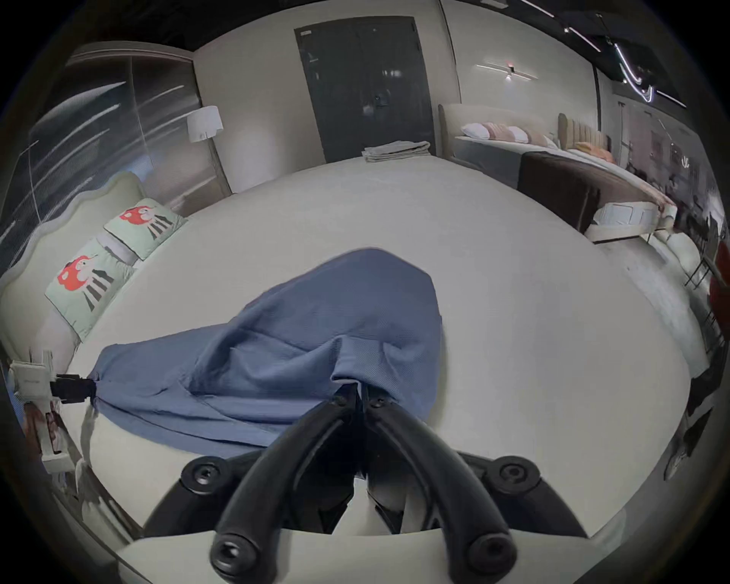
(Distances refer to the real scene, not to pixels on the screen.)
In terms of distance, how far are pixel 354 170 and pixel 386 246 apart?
64.3 cm

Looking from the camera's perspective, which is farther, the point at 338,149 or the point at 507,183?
the point at 338,149

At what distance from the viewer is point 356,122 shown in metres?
2.078

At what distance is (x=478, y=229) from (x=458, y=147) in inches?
99.06

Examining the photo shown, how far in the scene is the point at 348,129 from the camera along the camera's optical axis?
2.127m

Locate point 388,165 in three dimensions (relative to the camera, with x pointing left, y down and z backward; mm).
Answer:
(-88, -491, -735)

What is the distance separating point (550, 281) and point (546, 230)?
147 mm

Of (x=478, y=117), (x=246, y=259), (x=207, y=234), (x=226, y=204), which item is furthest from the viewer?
(x=478, y=117)

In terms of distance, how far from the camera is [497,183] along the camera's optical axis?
1.494 ft

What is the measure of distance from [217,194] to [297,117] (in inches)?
52.59

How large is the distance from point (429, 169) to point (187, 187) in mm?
2356

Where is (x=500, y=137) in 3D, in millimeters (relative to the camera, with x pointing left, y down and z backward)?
(-1529, -1747, -1694)

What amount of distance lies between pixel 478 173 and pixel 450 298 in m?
0.555

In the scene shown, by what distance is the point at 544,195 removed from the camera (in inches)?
39.62

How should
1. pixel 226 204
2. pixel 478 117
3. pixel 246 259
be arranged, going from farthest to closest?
1. pixel 478 117
2. pixel 226 204
3. pixel 246 259

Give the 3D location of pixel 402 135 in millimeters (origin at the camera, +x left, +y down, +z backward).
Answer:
(-477, -1987, -2241)

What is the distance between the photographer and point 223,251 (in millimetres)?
405

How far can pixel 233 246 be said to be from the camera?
408mm

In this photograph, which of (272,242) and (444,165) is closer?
(272,242)

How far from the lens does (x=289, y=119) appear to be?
6.342 ft

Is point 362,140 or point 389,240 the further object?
point 362,140

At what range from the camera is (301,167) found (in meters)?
2.363

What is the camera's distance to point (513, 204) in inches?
13.87
